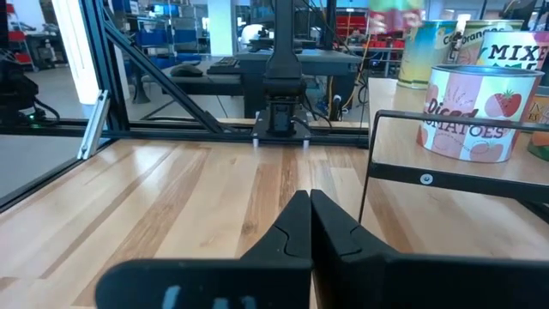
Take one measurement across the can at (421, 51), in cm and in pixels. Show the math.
Real size ≈ 6.1 cm
Opposite edges: (405, 49), (446, 56)
Apparent size = √((446 - 405)² + (56 - 49)²) = 42 px
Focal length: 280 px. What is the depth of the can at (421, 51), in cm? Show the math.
Distance from the camera = focal length · real size / apparent size = 280 · 6.1 / 42 = 40.7 cm
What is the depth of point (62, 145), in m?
0.585
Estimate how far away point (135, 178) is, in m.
0.458
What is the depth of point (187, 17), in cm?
404.9
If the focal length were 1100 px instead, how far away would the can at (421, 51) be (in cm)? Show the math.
Distance from the camera = focal length · real size / apparent size = 1100 · 6.1 / 42 = 159.8 cm
